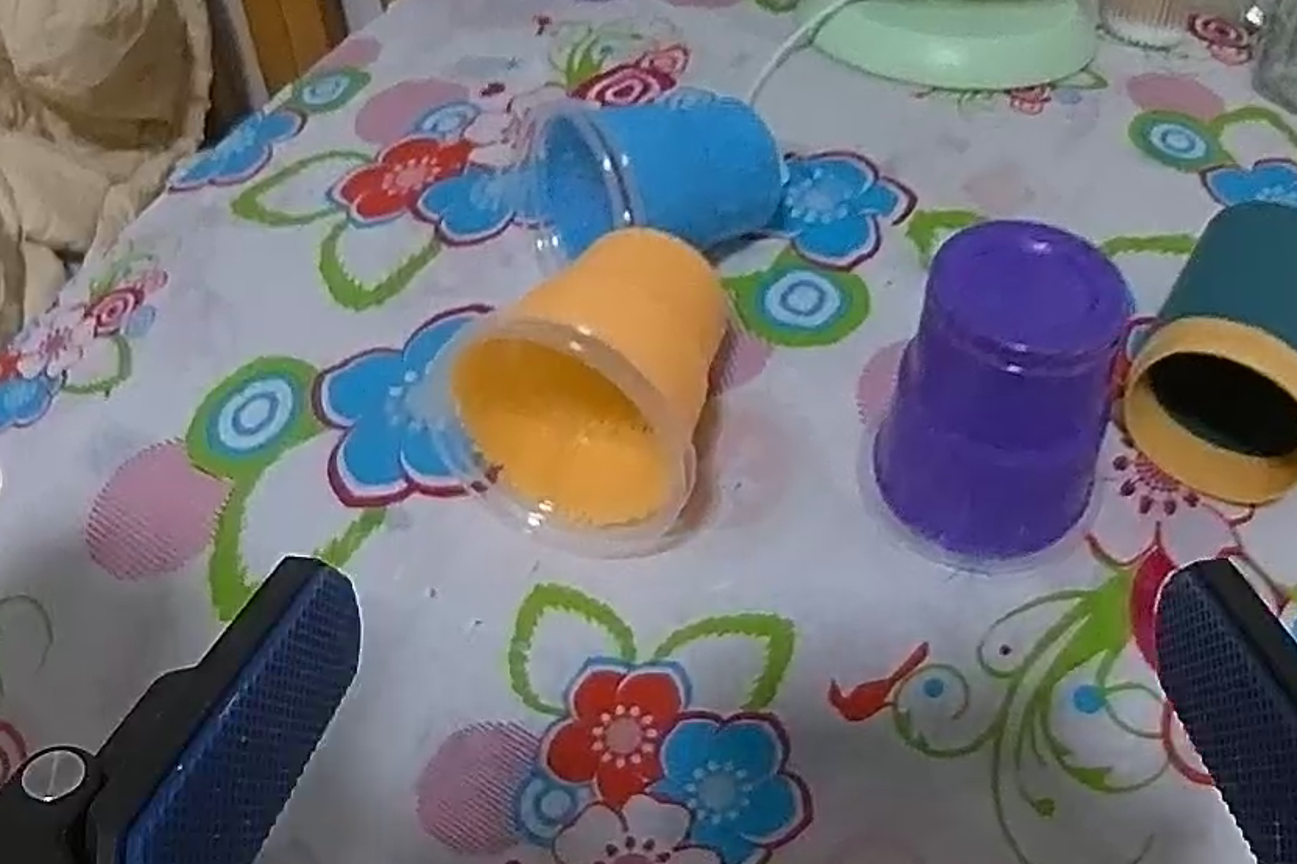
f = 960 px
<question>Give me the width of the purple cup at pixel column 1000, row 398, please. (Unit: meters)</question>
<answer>~0.057 m</answer>
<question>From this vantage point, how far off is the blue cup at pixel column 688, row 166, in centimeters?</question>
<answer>~33.9 cm</answer>
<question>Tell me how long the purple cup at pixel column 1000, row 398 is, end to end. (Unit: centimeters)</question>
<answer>~9.6 cm</answer>
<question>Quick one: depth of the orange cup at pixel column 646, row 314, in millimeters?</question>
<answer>~256 mm</answer>
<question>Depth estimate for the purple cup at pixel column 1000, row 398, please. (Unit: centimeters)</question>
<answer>~23.0 cm</answer>
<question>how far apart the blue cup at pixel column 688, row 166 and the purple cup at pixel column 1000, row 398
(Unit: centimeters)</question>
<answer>~15.5 cm</answer>
